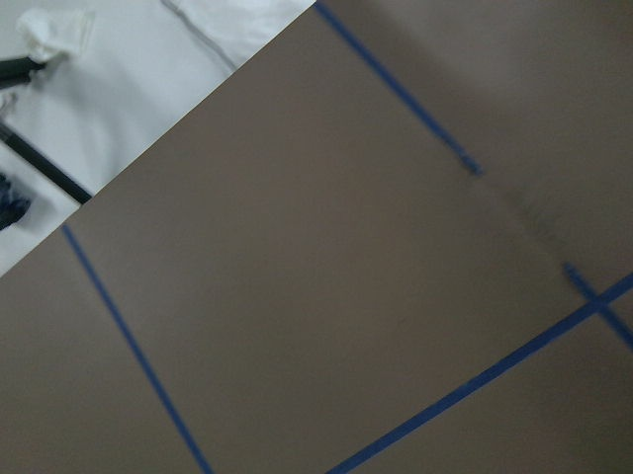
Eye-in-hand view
What's the spatial distance between point <144, 238> and point <120, 110>?
[A] 14.2 centimetres [B] 25.7 centimetres [C] 46.3 centimetres [D] 83.7 centimetres
=> [B]
Point <561, 36> nearer to the lens than point <120, 110>?
[A] Yes [B] No
=> [A]
From the camera, how far is point <555, 190>?
[A] 62.4 centimetres [B] 93.1 centimetres [C] 41.8 centimetres
=> [C]
How far does point <394, 102> lie from the point of view of this shot?
[A] 47.0 centimetres [B] 70.2 centimetres
=> [A]
Let me know whether point <144, 238> is farther from the camera than 80 centimetres.
[A] No [B] Yes
=> [A]
Let me know the depth of point <79, 356>.
[A] 28.4 centimetres [B] 51.9 centimetres [C] 15.5 centimetres
=> [B]
